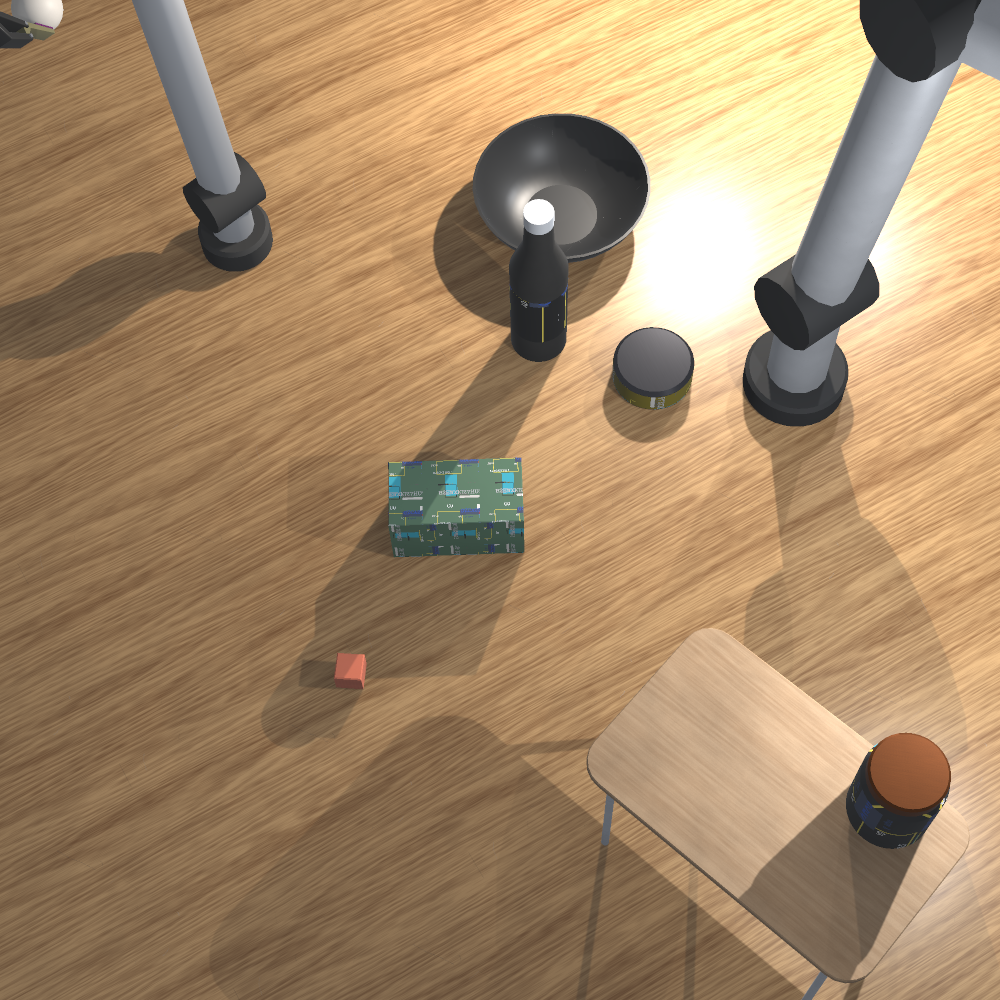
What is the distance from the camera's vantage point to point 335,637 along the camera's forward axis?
5.877 ft

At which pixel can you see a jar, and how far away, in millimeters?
(898, 790), 1385 millimeters

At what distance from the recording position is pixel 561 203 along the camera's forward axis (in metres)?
2.014

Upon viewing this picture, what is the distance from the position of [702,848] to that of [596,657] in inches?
13.39

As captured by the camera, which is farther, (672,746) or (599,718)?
(599,718)

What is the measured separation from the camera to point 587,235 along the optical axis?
78.51 inches

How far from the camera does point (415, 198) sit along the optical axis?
202.6 cm

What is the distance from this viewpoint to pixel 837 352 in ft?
6.186

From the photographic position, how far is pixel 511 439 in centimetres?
188.7

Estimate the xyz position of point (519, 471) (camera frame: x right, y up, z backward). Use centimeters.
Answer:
(1.9, 2.8, -178.5)

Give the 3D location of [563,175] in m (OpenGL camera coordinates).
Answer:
(0.071, 0.365, -2.028)

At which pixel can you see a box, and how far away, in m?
(456, 507), 1.769 m

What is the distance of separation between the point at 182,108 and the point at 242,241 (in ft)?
0.702

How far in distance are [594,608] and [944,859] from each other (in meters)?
0.468

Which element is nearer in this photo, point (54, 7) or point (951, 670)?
point (951, 670)

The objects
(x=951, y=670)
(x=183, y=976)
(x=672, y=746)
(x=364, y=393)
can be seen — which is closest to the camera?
(x=672, y=746)

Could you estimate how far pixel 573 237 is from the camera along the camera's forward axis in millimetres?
1993

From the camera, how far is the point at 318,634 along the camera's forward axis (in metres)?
1.793

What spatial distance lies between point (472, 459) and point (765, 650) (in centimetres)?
34.5
